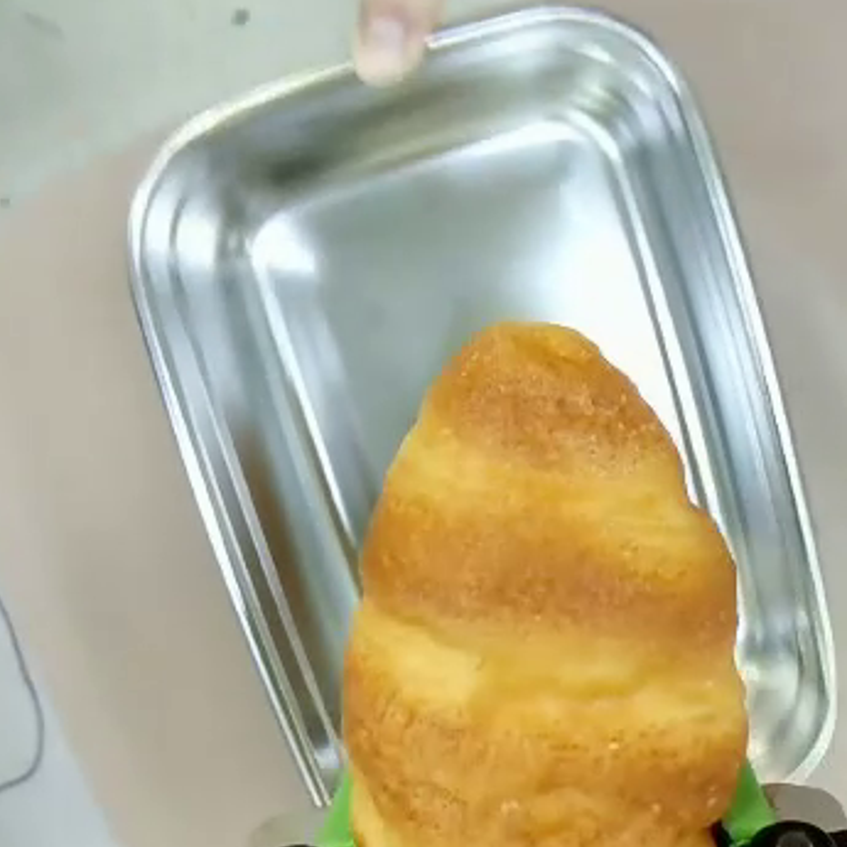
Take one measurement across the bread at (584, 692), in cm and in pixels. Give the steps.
True size ≈ 4.9 cm
Opposite edges: (344, 692), (745, 692)
Apparent size = 745 − 344 = 401 px
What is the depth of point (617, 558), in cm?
9.7
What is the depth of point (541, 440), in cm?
10.0
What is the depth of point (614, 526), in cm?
9.8
